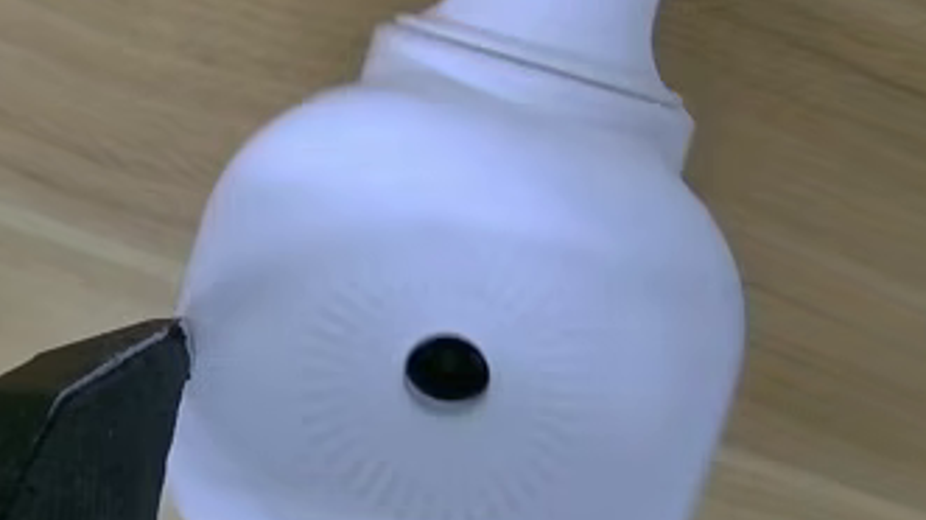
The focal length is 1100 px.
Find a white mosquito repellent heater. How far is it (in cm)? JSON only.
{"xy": [465, 390], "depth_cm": 10.1}
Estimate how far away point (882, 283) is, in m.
0.139
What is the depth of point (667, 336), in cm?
9.9
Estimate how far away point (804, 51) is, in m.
0.132
